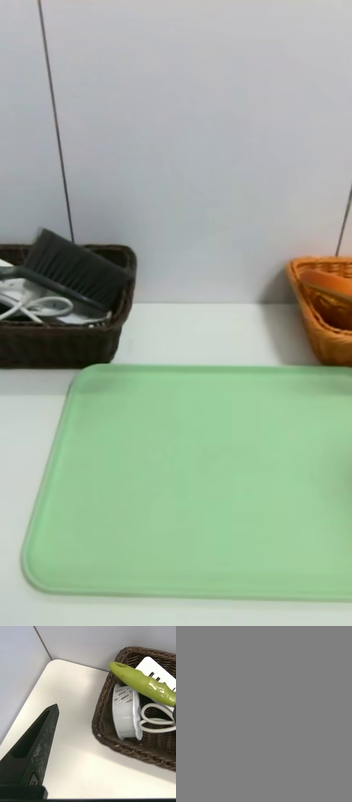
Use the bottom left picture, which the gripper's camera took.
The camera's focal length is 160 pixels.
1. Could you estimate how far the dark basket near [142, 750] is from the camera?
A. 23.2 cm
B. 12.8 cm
A
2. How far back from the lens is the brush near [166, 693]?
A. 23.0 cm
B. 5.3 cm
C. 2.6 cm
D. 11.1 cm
A
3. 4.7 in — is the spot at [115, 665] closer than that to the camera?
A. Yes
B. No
B
